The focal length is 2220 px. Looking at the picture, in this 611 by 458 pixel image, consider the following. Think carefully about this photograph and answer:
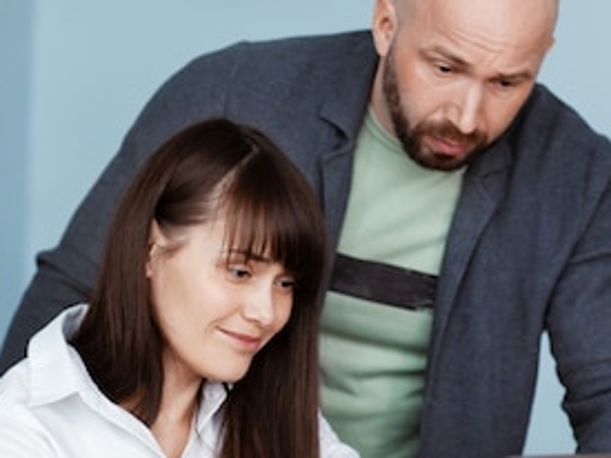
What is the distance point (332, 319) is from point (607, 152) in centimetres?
41

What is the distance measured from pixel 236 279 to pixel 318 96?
66 centimetres

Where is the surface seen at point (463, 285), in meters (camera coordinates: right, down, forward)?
(0.19, 0.07, 2.67)

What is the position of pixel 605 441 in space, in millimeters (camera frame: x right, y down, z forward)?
(345, 244, 2537)

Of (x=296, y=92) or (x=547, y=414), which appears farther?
(x=547, y=414)

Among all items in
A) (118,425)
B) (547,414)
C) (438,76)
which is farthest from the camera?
(547,414)

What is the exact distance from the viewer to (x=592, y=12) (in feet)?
13.0

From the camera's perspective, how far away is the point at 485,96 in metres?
2.46

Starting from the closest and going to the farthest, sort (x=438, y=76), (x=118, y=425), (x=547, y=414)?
1. (x=118, y=425)
2. (x=438, y=76)
3. (x=547, y=414)

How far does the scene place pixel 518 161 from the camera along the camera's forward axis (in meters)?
2.70

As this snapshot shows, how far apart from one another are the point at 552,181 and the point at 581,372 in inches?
9.5

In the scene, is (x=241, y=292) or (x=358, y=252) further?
(x=358, y=252)

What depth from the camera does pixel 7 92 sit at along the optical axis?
14.2 ft

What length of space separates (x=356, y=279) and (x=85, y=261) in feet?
1.07

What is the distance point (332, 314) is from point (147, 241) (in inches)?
23.3

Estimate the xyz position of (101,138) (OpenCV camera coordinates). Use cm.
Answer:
(-40, -17, 434)

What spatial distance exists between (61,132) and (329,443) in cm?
214

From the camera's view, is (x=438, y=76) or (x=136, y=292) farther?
(x=438, y=76)

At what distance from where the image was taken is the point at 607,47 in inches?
156

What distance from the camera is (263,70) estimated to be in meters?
2.76

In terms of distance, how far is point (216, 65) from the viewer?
276 centimetres

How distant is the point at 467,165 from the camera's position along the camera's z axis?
105 inches

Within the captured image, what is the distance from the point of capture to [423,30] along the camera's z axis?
97.3 inches
